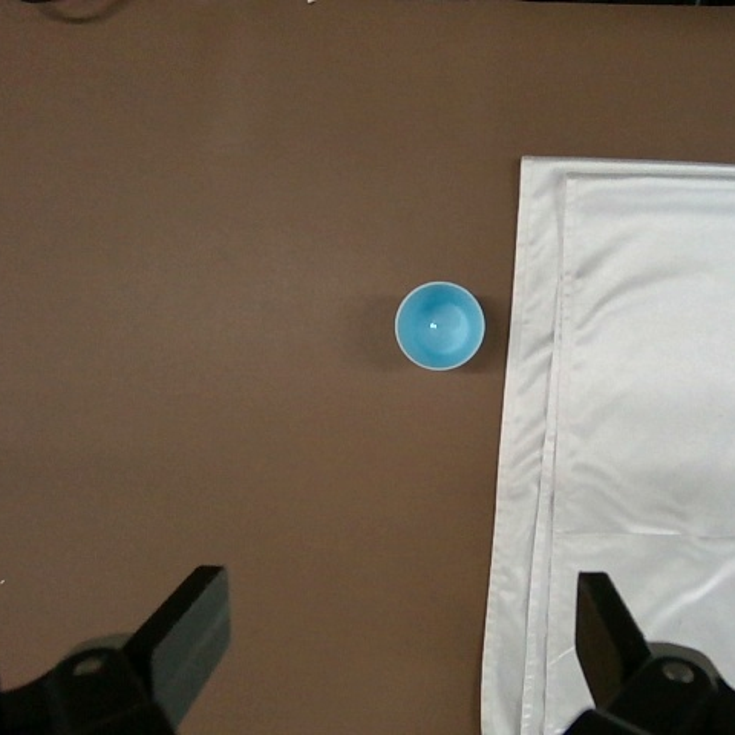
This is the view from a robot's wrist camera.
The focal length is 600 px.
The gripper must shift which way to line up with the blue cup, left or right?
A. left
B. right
B.

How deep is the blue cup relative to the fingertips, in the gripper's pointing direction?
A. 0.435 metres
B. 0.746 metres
A.

